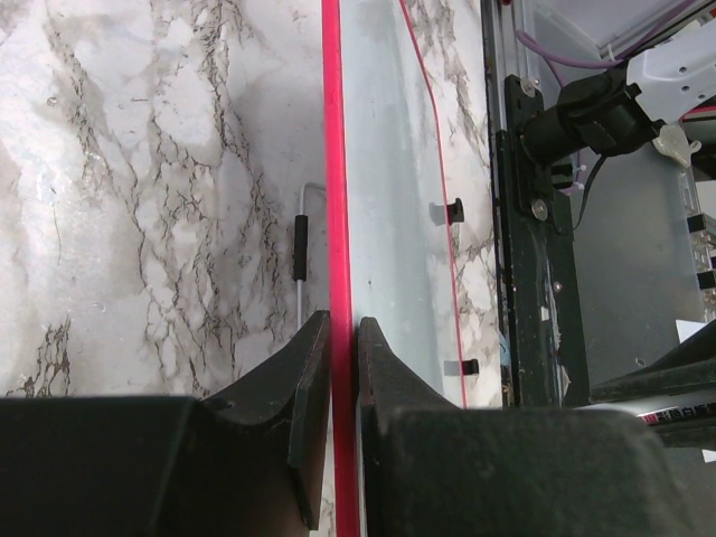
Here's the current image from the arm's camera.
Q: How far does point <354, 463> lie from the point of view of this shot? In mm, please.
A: 118 mm
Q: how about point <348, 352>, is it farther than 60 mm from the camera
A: yes
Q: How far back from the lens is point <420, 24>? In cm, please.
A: 51 cm
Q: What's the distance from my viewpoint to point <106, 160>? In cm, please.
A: 29 cm
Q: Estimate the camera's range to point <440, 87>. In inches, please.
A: 20 in
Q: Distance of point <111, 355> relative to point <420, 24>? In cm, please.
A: 47 cm
